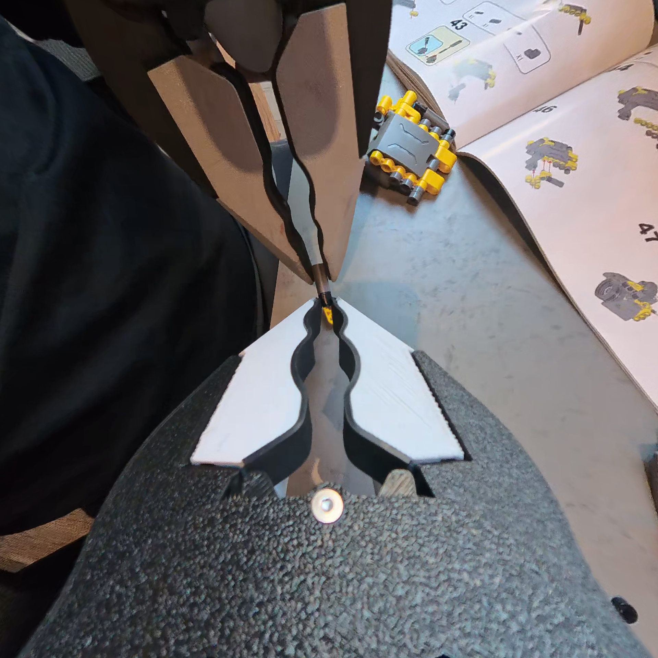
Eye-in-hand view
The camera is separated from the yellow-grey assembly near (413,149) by 0.164 m.
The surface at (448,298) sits 0.162 m from the camera.
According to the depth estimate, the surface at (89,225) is 0.164 m from the camera.
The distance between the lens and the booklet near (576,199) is 0.151 m.
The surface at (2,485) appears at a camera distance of 0.160 m.
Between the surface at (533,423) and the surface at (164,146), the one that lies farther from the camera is the surface at (533,423).
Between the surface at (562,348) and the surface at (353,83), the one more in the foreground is the surface at (353,83).
